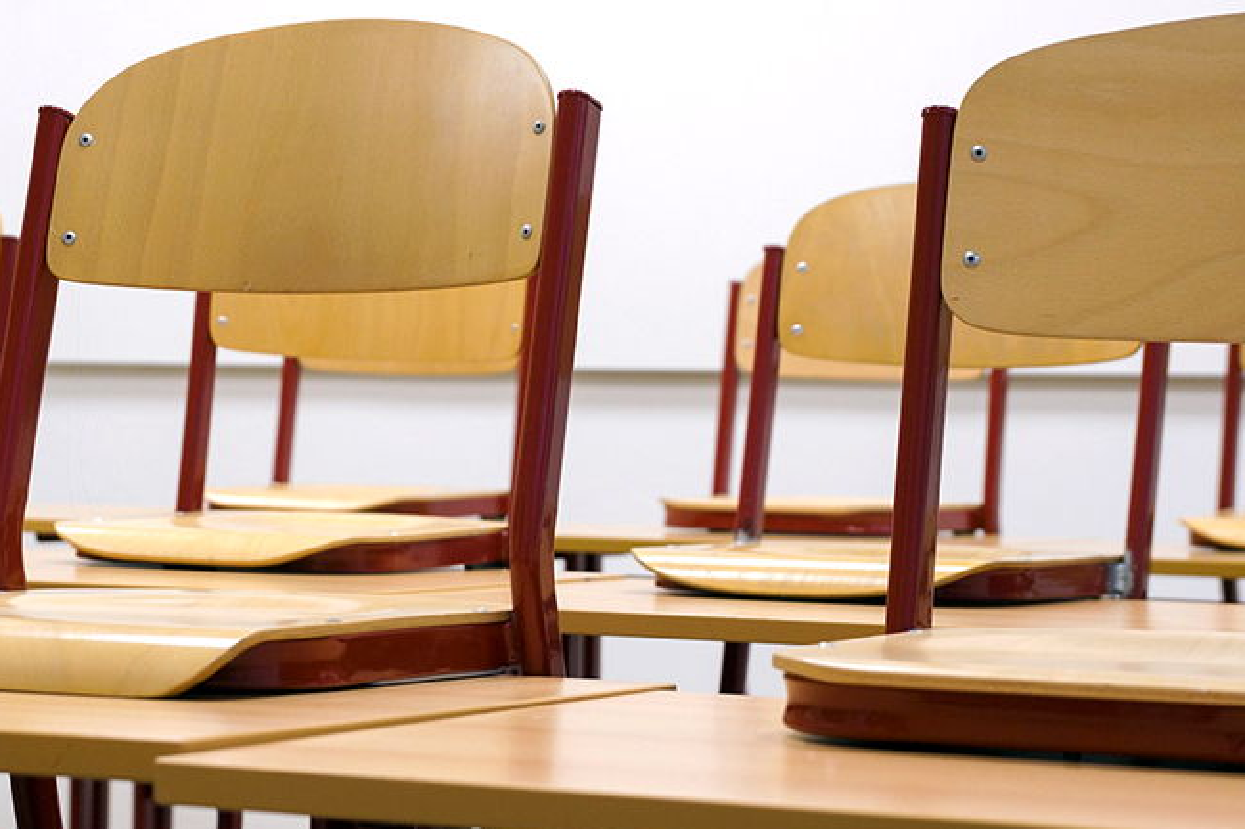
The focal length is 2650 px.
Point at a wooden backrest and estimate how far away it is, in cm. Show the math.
Pixel: (313, 223)
Opposite edges: (25, 228), (588, 217)
Span in the image = √((588 − 25)² + (228 − 217)²) = 563 px
Actual span ≈ 42.2 cm
Depth = focal length × actual span / span in the image = 2650 × 42.2 / 563 = 198.6 cm
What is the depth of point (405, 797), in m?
1.258
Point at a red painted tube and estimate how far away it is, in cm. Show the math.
Pixel: (550, 383)
Opposite edges: (527, 671), (573, 90)
Span in the image = √((573 − 527)² + (671 − 90)²) = 583 px
Actual span ≈ 39.6 cm
Depth = focal length × actual span / span in the image = 2650 × 39.6 / 583 = 180.0 cm
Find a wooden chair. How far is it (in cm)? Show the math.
Pixel: (868, 332)
Opposite edges: (834, 201), (883, 592)
Span in the image = √((883 − 834)² + (592 − 201)²) = 394 px
Actual span ≈ 43.6 cm
Depth = focal length × actual span / span in the image = 2650 × 43.6 / 394 = 293.2 cm
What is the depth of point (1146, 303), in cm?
180.6
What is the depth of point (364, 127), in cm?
197.0
